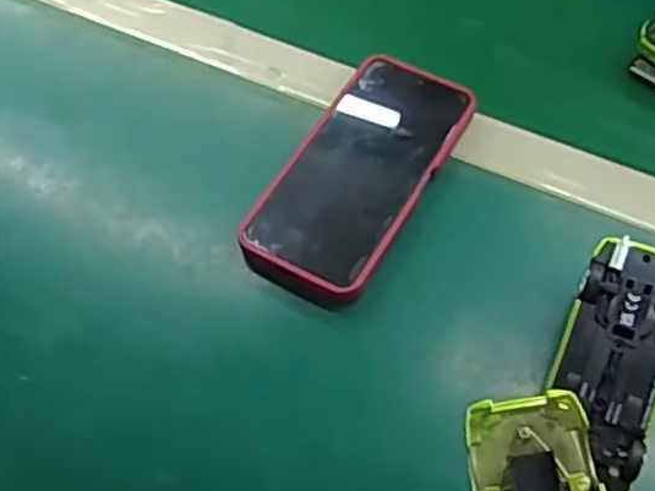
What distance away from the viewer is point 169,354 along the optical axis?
0.446 metres

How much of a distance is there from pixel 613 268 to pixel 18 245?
33.7 centimetres

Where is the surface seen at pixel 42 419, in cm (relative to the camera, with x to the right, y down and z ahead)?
(-14.9, 9.1, 43.2)

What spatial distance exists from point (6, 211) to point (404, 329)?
250 mm

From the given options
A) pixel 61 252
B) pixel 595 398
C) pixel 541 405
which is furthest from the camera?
pixel 61 252

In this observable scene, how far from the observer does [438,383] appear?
42.4cm

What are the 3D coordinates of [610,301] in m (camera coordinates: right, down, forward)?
(0.142, 0.028, 0.393)

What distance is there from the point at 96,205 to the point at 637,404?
0.326 meters

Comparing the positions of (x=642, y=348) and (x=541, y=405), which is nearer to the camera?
(x=541, y=405)

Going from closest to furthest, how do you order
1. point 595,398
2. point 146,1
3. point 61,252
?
point 595,398 → point 61,252 → point 146,1

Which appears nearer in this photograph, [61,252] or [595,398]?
[595,398]

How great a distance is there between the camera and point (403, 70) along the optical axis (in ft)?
1.706

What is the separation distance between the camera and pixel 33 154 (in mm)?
516

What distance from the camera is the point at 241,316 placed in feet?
1.473

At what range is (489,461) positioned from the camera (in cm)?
34.8

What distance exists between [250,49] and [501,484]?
34.2 cm

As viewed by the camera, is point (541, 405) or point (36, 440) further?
point (36, 440)

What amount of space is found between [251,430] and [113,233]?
0.482ft

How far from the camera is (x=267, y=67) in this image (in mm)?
541

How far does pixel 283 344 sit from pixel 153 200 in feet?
0.409

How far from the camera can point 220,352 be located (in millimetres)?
443

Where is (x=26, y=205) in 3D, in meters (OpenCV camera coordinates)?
(-0.182, -0.024, 0.495)

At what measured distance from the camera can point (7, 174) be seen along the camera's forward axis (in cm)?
50.8
